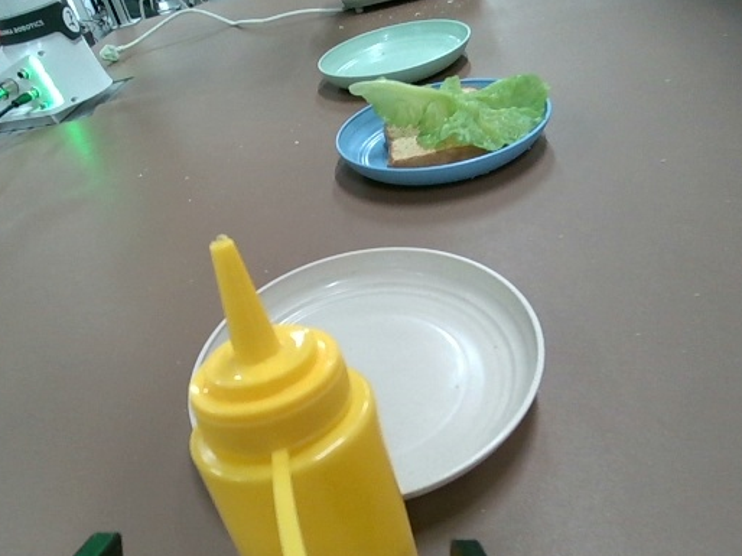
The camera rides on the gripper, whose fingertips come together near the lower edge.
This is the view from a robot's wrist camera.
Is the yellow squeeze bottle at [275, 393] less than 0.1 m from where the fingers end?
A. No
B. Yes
B. Yes
